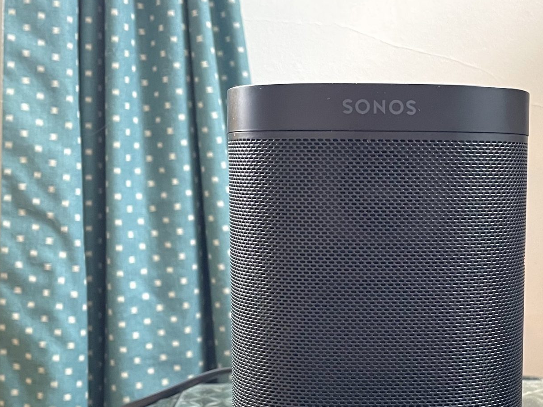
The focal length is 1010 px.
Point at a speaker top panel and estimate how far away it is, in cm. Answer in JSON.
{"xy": [378, 107], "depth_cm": 38.5}
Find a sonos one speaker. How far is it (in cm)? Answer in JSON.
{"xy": [376, 297], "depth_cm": 39.4}
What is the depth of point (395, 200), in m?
0.39
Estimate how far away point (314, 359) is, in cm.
39.9
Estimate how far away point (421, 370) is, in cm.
39.9
